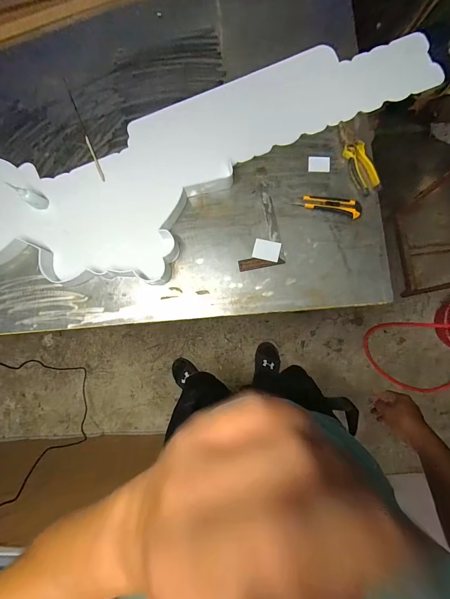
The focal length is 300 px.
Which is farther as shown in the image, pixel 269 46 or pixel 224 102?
pixel 269 46

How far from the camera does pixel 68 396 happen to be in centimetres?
150.8

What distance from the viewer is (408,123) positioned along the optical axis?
1.386m

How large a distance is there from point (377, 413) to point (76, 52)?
122.1 cm

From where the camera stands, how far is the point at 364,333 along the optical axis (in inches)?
57.02

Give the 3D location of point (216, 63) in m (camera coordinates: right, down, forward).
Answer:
(-0.023, -0.651, 0.815)

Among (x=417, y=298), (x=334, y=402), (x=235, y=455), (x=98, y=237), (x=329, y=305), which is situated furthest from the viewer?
(x=417, y=298)

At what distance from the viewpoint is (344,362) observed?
4.766 ft

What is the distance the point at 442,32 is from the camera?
45.78 inches

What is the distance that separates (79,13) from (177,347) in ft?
4.114

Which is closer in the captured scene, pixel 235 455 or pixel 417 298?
pixel 235 455

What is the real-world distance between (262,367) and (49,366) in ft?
3.517

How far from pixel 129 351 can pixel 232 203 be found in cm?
104.5

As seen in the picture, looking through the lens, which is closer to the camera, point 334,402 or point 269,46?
point 334,402

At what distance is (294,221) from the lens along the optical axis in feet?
2.409

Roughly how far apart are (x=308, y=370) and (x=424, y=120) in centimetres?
128.7

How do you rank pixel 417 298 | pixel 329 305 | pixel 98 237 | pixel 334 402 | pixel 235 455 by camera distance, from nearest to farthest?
pixel 235 455 < pixel 334 402 < pixel 329 305 < pixel 98 237 < pixel 417 298

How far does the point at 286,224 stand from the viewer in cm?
73.4

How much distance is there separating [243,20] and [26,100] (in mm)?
635

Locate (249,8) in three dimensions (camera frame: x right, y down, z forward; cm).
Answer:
(6.3, -76.2, 77.3)

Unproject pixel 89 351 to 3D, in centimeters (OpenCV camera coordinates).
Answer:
(-69.4, 26.7, 151.3)

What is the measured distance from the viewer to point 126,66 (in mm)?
848

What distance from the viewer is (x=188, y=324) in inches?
59.40
